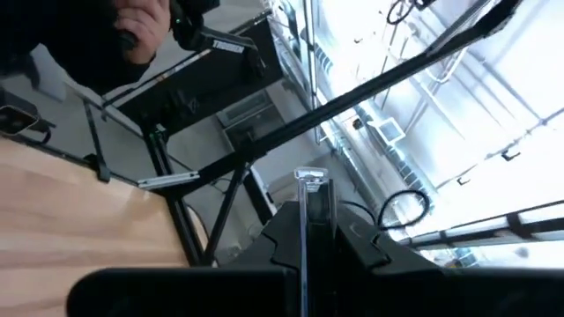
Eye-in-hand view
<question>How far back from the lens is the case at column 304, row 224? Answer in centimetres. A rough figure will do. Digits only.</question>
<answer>8</answer>
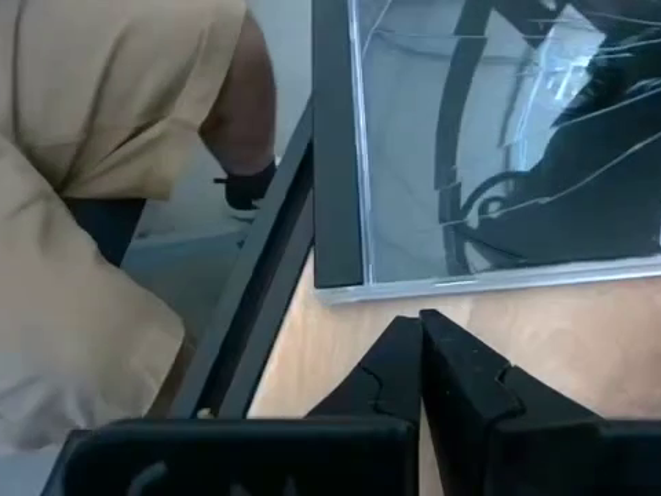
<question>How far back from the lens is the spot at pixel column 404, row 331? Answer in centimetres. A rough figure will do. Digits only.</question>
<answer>9</answer>
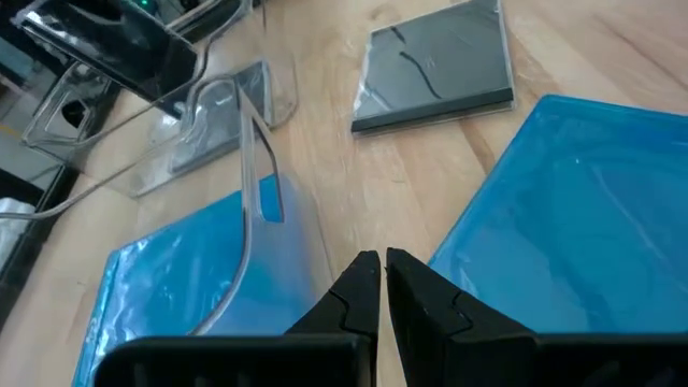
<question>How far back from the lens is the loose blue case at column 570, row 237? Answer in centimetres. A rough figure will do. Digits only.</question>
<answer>17</answer>
